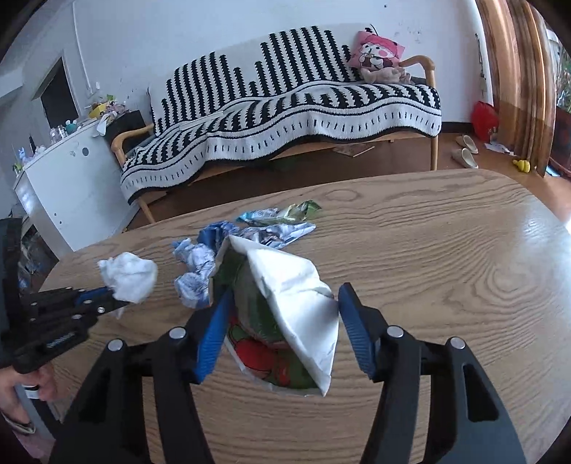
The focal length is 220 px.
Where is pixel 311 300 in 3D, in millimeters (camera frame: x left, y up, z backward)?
(-13, -33, -105)

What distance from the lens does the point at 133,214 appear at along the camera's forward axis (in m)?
1.564

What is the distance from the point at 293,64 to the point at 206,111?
2.013 ft

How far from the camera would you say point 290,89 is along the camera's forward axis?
113.7cm

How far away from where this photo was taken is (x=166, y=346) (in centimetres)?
6.3

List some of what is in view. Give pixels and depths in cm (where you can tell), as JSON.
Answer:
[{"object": "white cabinet", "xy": [67, 186]}, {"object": "white bag", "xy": [296, 306], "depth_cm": 9.9}]

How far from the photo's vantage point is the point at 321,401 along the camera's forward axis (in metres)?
0.115

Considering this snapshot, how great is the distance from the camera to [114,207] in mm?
1344

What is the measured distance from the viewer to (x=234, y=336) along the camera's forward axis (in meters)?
0.113

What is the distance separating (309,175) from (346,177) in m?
0.228

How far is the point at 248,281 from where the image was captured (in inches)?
4.14

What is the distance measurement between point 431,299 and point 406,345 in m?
0.113

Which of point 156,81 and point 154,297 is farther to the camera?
point 156,81

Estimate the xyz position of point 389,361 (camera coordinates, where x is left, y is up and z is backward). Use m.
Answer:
(-0.036, -0.044, -0.061)

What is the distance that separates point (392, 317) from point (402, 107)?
0.916 m

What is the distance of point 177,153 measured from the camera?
0.885 metres

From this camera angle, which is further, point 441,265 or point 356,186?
point 356,186

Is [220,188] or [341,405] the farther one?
[220,188]
